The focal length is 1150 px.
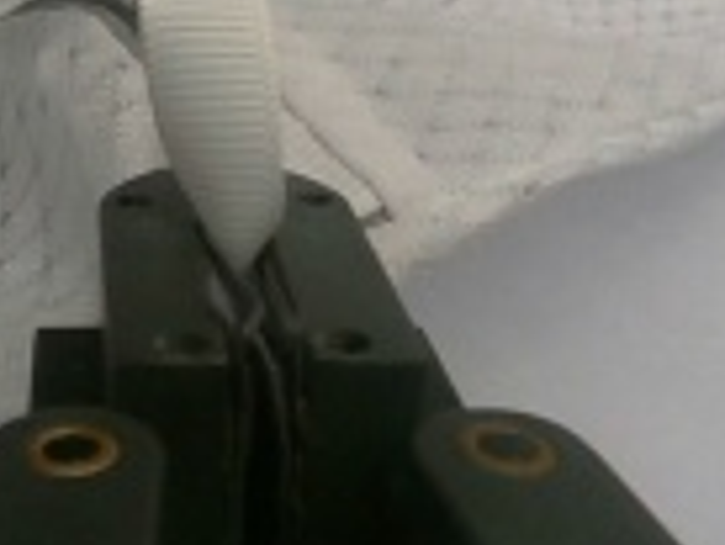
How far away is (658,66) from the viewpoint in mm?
221

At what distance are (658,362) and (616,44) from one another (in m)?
0.061

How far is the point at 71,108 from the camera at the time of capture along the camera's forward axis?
0.168 metres

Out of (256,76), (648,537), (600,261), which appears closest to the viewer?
(648,537)

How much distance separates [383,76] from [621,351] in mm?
59

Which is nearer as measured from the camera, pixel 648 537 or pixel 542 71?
pixel 648 537

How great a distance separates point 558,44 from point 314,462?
152 millimetres

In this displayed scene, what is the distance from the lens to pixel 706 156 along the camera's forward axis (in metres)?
0.222

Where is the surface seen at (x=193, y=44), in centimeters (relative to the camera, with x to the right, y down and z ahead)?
(-1.5, -2.0, 9.9)

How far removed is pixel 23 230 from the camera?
0.166m

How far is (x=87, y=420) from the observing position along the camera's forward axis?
74 millimetres

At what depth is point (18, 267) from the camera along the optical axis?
6.42 inches

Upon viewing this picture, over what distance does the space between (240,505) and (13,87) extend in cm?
10.8

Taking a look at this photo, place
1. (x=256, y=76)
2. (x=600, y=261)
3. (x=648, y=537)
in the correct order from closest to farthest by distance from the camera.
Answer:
1. (x=648, y=537)
2. (x=256, y=76)
3. (x=600, y=261)

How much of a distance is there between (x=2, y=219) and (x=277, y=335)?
96mm

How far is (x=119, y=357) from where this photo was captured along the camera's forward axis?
78 mm

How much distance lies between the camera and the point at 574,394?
0.190m

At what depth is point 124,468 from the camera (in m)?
0.070

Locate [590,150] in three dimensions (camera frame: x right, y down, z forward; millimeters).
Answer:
(36, -20, 200)

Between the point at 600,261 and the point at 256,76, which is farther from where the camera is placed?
the point at 600,261

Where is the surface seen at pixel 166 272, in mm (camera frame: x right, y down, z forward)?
(-15, 0, 89)

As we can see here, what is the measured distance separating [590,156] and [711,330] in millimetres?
34
